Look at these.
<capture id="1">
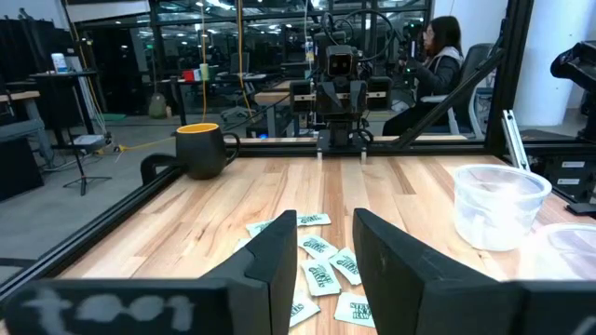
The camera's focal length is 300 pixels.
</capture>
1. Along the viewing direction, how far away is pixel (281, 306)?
approx. 0.069 m
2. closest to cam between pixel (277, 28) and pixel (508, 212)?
pixel (508, 212)
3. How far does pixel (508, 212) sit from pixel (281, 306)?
approx. 0.367 m
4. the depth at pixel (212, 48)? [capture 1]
approx. 4.064 m
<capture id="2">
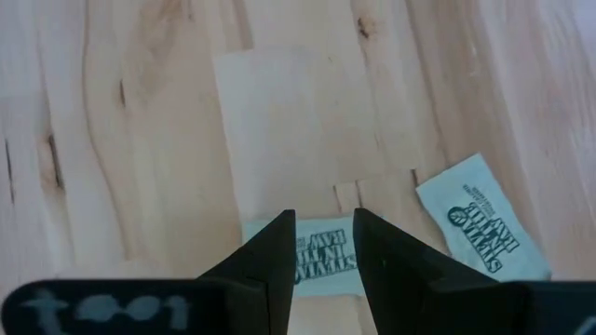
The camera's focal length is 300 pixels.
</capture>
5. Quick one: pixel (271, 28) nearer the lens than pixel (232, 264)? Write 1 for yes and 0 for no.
0
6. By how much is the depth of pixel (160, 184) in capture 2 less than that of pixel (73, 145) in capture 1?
3.090 m
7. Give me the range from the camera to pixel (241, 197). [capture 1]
approx. 0.556 m
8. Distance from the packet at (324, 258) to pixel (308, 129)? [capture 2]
approx. 0.058 m
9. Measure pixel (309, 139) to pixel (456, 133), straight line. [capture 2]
approx. 0.068 m
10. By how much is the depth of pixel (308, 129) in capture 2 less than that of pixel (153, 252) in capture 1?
0.269 m
